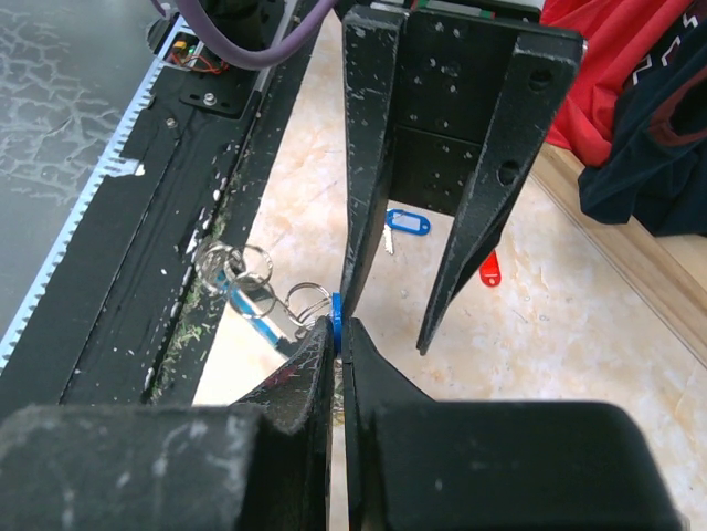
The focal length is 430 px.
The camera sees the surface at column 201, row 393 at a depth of 37.2 cm.
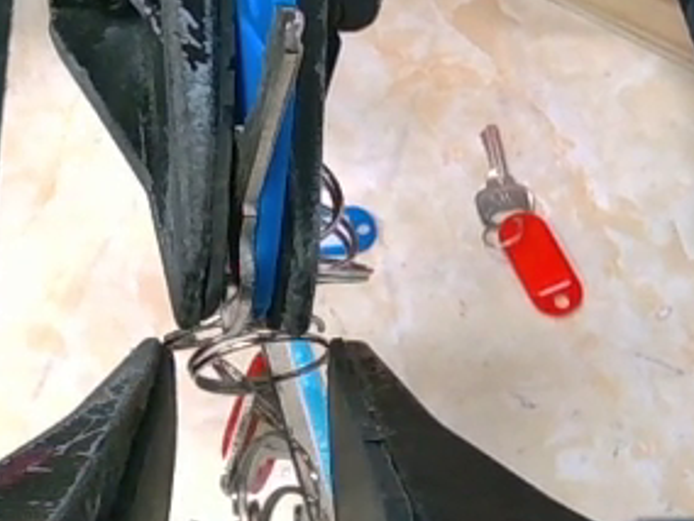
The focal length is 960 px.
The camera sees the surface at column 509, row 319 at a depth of 40.4 cm.
